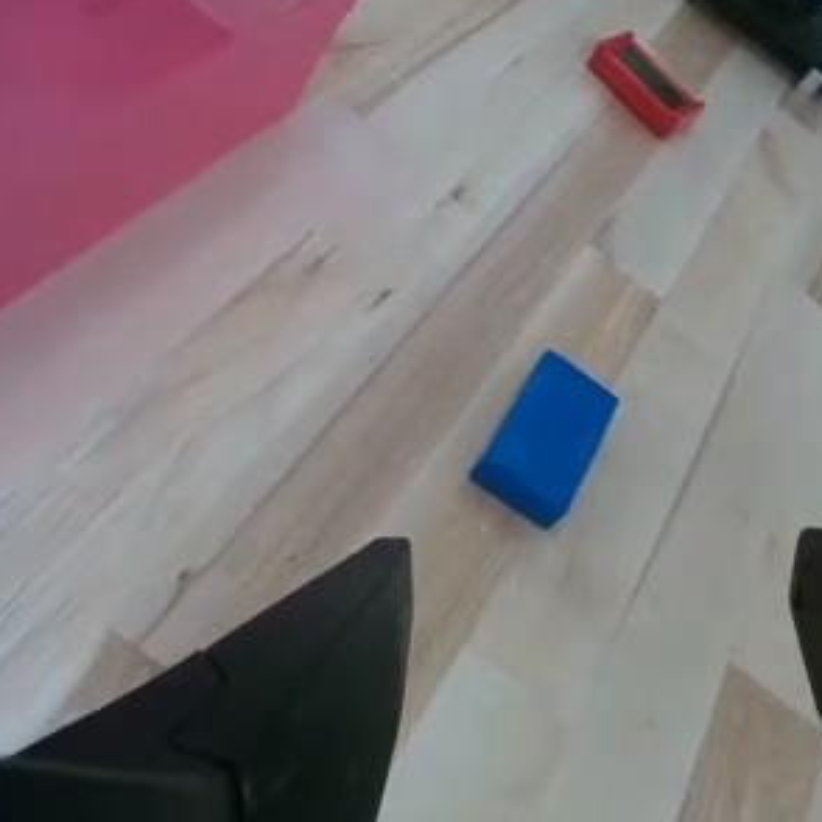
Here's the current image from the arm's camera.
What's the actual width across the blue block? Roughly is fine.
0.03 m
Tell me the distance from the viewpoint to the pink tray. Roughly is fine.
0.36 m
Please tell me the depth of the blue block as seen from the camera. Roughly is fine.
0.32 m
